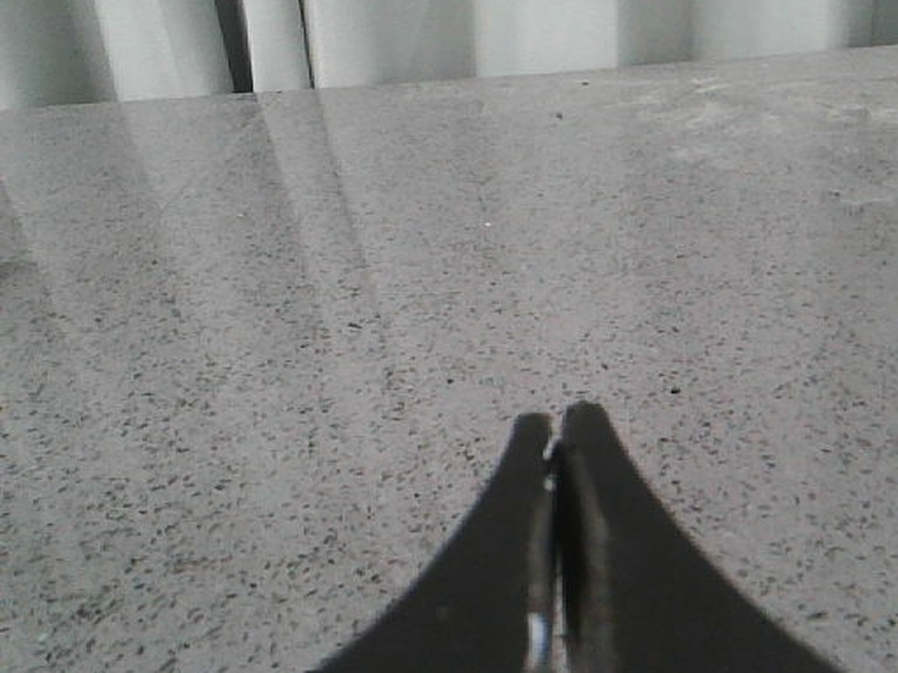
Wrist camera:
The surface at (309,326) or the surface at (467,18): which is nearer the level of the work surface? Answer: The surface at (309,326) is lower.
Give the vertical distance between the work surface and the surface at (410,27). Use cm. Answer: Its height is 3.7cm.
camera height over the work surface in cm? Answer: The camera is at 16.5cm.
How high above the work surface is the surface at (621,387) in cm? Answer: Its height is 0.0cm.
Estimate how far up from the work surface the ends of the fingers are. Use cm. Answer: The drop is 8.6cm.
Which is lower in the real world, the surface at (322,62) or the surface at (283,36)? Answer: It's the surface at (322,62).
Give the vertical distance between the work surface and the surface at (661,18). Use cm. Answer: It's 3.0cm up.
